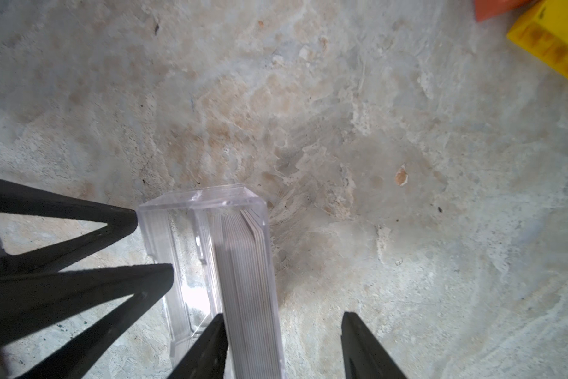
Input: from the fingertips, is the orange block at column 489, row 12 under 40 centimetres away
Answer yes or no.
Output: yes
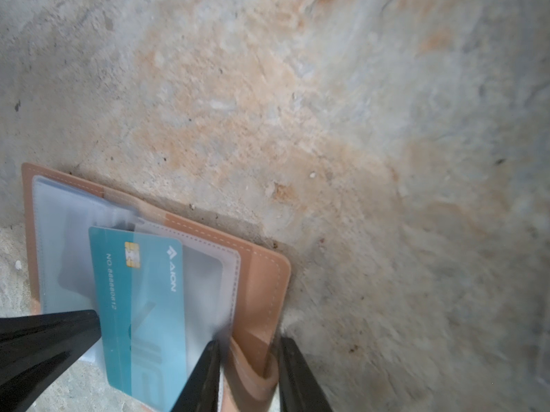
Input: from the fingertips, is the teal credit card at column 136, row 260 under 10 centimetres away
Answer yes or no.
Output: yes
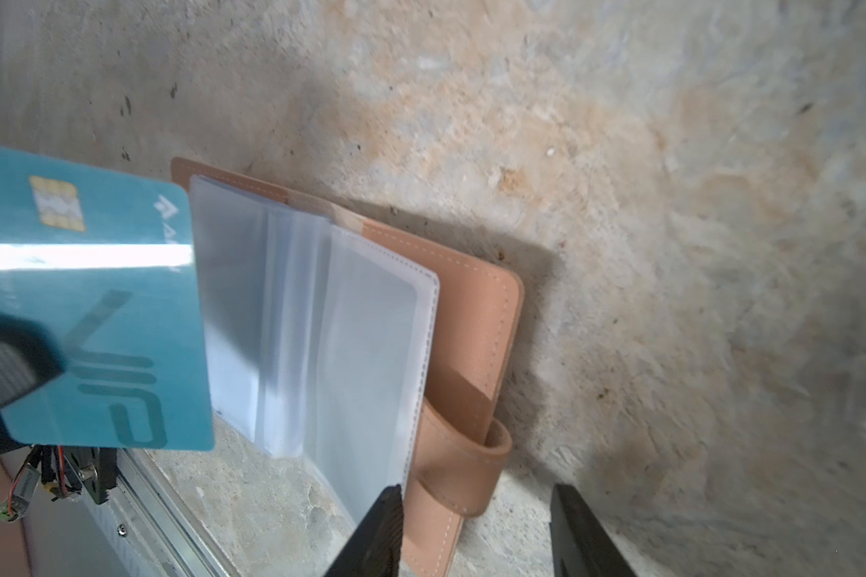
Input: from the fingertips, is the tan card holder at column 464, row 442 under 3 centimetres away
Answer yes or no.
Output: yes
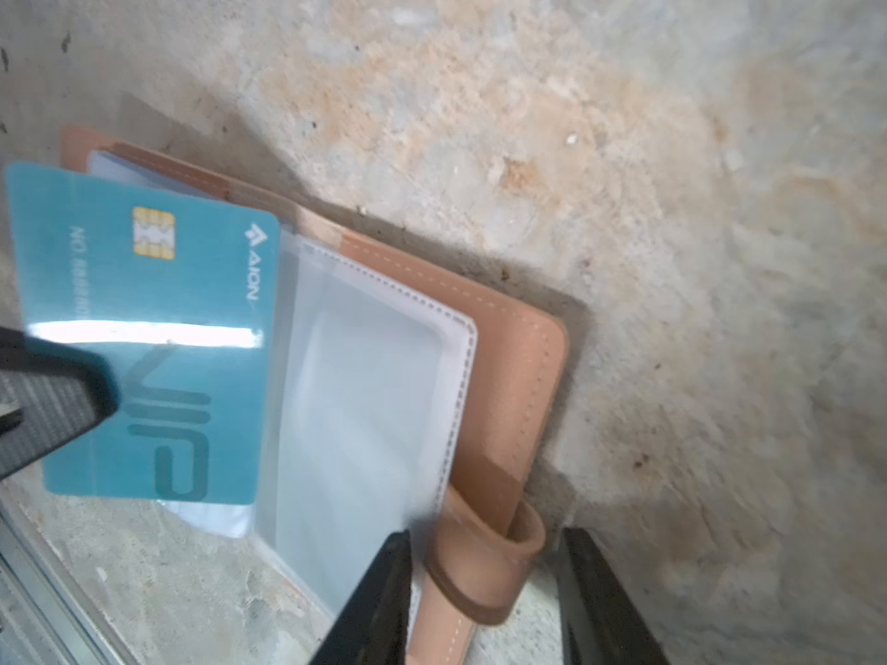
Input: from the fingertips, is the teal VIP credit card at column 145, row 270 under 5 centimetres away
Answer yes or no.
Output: no
